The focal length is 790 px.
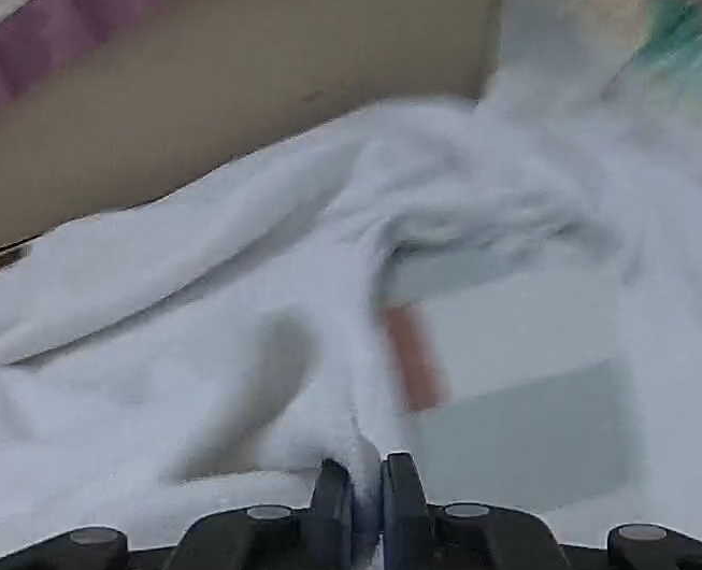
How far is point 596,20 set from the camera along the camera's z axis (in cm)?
43.8

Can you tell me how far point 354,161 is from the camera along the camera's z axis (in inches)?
17.13

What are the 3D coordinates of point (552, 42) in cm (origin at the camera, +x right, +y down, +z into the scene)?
(12.0, -14.5, 46.1)

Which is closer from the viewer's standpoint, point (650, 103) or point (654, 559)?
point (654, 559)

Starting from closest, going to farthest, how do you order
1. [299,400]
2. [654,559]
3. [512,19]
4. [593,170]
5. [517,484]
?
[654,559] < [517,484] < [299,400] < [593,170] < [512,19]

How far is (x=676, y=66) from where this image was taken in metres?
0.43

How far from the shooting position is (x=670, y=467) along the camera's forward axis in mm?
251

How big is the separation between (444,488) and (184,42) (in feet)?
1.03

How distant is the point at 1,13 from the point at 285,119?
19.0 cm

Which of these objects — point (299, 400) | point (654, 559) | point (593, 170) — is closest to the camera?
point (654, 559)

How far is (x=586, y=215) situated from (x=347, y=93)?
0.634 ft

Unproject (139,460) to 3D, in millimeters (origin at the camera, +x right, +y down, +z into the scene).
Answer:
(-84, 69, 310)

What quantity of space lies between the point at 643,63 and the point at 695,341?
0.676 ft

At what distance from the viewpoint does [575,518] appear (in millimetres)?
246

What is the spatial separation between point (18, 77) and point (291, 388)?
270 millimetres

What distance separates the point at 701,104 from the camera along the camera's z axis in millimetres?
411

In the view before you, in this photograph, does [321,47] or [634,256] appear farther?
[321,47]

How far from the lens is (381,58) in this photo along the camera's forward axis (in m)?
0.49

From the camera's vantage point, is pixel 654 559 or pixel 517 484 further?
pixel 517 484

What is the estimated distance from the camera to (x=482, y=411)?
0.30m

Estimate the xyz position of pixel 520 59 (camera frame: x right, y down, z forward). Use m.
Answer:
(0.104, -0.138, 0.477)

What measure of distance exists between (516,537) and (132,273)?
13.85 inches

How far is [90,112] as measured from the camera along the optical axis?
1.561 ft
